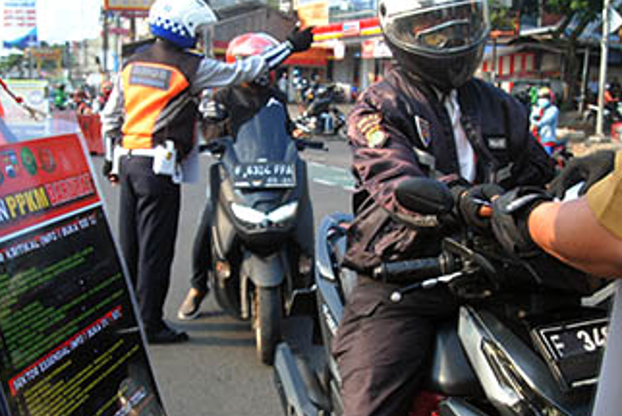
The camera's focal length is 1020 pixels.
[request] depth from camera for the black helmet seen at [435, 16]
No need to be exact.
[reply] 214 cm
[request] depth from camera for pixel [464, 279]
No need to be exact.
[reply] 188 cm
[request] depth from camera for the black glove seen at [516, 219]
No need to be exact.
[reply] 153 cm
[request] depth from camera for the motorcycle license plate seen at [574, 349]
No need to be exact.
[reply] 173 cm
